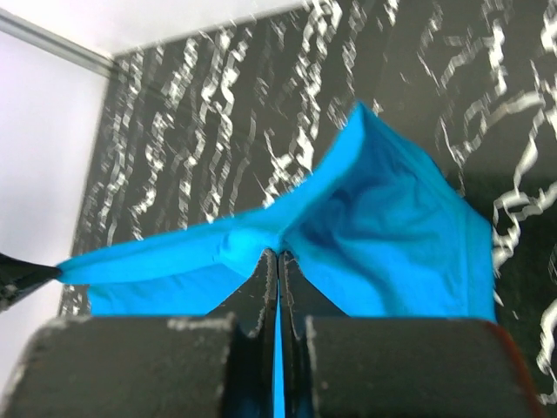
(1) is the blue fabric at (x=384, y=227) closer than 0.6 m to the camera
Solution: yes
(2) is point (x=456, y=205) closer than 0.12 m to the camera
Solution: no
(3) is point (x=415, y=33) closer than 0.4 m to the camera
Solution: yes
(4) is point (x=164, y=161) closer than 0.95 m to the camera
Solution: yes
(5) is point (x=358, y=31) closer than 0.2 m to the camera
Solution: no
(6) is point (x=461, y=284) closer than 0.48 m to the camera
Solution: yes
